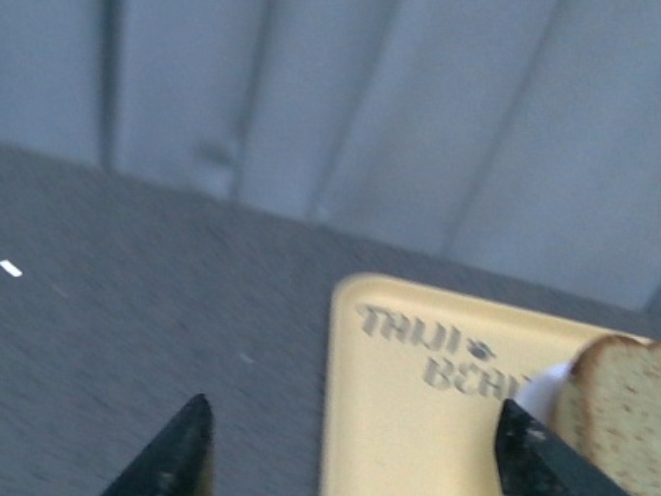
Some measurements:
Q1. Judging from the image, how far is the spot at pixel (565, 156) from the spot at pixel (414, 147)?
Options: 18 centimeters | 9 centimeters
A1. 9 centimeters

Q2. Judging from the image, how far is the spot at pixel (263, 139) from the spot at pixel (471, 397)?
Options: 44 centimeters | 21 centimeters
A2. 21 centimeters

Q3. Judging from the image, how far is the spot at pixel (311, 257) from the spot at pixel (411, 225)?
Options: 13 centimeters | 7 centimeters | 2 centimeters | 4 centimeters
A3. 7 centimeters

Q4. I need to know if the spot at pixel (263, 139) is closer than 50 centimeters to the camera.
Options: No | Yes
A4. Yes

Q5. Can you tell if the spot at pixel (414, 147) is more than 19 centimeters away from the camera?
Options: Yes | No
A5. Yes

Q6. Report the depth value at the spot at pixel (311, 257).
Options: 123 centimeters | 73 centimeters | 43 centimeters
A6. 43 centimeters

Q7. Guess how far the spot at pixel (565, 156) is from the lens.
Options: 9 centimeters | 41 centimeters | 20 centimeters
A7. 41 centimeters

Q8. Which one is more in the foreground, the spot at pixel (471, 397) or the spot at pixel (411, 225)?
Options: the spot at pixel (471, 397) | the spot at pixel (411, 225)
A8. the spot at pixel (471, 397)

